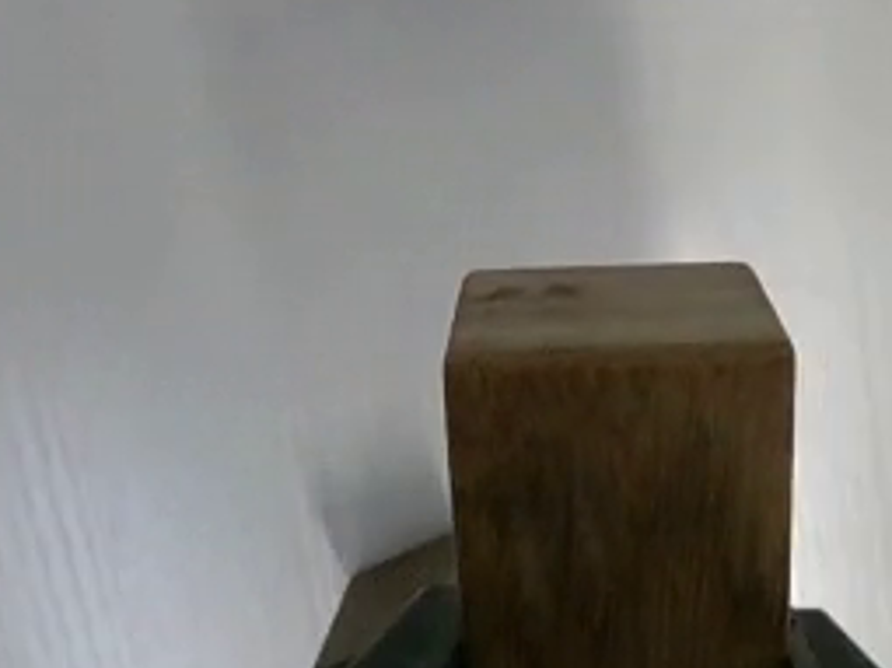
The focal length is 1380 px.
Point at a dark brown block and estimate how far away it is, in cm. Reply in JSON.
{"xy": [617, 400], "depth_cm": 11.9}
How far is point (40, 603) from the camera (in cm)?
32.4
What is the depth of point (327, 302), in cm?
31.2
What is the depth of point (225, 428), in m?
0.317
